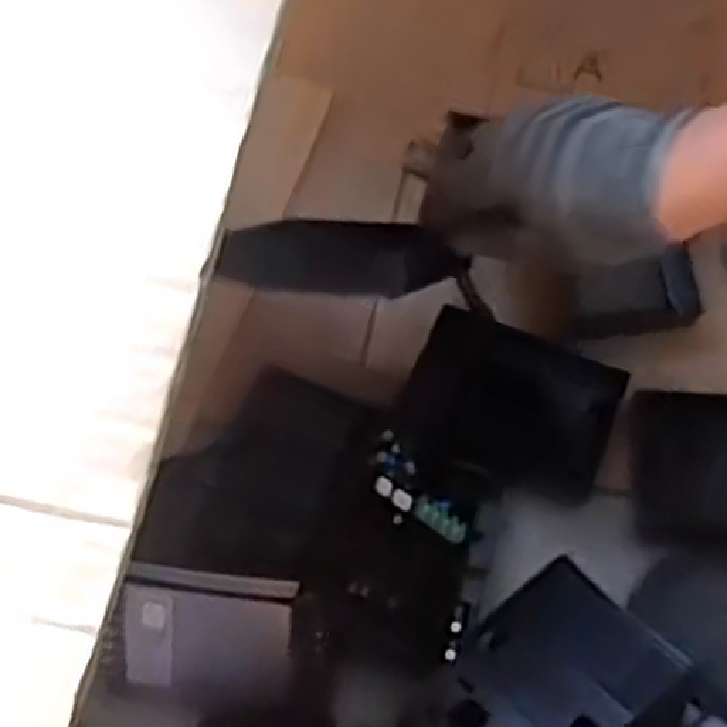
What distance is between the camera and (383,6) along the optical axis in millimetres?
845

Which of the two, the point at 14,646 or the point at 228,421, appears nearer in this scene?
the point at 14,646

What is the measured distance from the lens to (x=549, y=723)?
0.547m

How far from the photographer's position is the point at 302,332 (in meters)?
0.664

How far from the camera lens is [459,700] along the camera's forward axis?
558 millimetres

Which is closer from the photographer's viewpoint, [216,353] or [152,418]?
[152,418]

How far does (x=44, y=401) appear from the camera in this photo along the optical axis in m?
0.328

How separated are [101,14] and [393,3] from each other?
499mm

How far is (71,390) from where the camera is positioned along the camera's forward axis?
32.8cm

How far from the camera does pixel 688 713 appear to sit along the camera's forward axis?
59.7 cm

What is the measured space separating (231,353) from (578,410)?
215 millimetres

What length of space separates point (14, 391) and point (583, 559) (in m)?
0.412

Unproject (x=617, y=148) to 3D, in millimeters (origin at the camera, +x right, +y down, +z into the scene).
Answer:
(115, -98, 492)

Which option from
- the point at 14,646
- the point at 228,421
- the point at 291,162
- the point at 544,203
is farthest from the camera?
the point at 291,162

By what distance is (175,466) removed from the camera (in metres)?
0.625

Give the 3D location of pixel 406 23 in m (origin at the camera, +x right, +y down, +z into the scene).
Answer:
(0.034, -0.268, 0.840)

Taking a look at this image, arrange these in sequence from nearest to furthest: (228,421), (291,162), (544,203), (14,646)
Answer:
(14,646), (544,203), (228,421), (291,162)

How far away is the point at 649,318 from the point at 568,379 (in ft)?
0.249

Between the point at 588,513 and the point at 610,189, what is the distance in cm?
24.6

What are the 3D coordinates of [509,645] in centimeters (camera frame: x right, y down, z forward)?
(7.4, 14.2, 57.8)

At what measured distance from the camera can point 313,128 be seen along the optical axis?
2.556 feet

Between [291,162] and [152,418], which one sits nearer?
[152,418]
